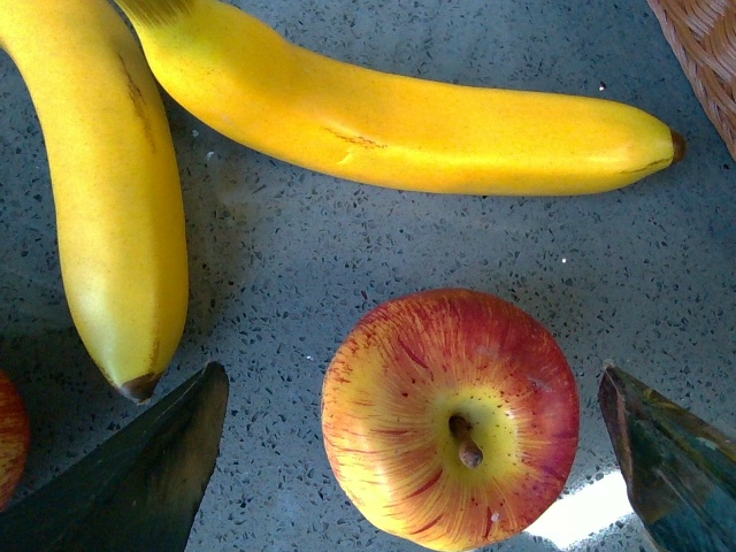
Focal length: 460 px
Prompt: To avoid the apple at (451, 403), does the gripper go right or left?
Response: left

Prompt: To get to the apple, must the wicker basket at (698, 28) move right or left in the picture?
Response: left

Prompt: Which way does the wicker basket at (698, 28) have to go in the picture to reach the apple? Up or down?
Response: down

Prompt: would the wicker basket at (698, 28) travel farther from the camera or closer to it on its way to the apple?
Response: closer

